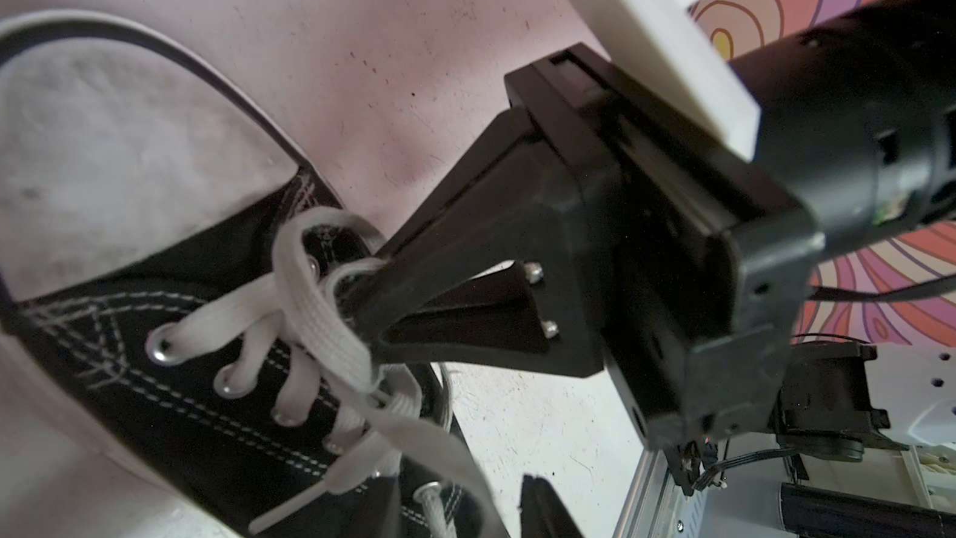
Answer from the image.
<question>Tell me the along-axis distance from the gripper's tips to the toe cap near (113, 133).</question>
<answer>about 2.8 centimeters</answer>
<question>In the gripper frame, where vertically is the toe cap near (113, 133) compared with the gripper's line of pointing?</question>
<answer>7.3 centimeters up</answer>
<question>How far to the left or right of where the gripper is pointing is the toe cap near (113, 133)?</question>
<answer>7.4 centimeters to the left</answer>
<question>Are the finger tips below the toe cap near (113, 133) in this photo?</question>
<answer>yes</answer>
